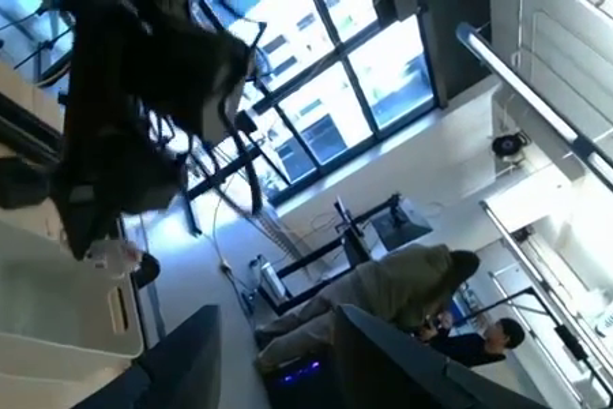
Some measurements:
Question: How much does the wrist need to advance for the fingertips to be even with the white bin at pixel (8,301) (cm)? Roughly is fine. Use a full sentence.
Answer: Only counting the approach direction, the white bin at pixel (8,301) is forward of the fingertip plane by 29 cm.

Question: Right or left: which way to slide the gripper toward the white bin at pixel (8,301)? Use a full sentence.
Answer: Horizontally, the white bin at pixel (8,301) is offset from the gripper to the left.

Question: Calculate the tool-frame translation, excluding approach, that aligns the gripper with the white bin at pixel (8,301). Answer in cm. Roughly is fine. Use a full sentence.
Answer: The alignment correction needed for the white bin at pixel (8,301) in gripper coordinates is 24 cm left and 15 cm down.

